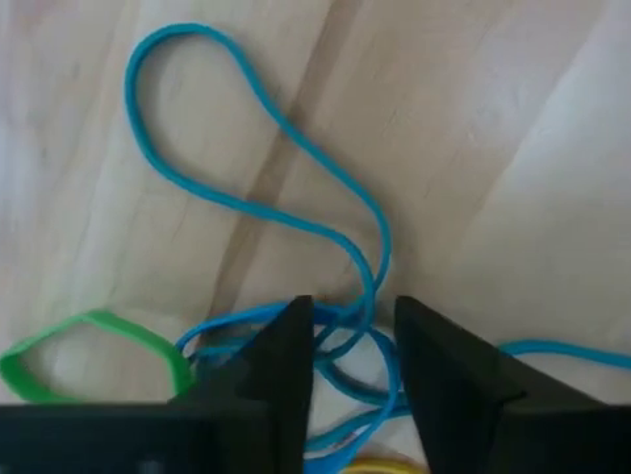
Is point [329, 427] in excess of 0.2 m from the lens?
No.
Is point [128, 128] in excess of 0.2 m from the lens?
No.
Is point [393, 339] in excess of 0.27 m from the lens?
No.
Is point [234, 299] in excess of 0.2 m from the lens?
No.
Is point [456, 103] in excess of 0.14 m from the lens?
No.
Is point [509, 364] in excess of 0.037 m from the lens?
Yes.
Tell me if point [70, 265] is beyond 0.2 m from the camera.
No.
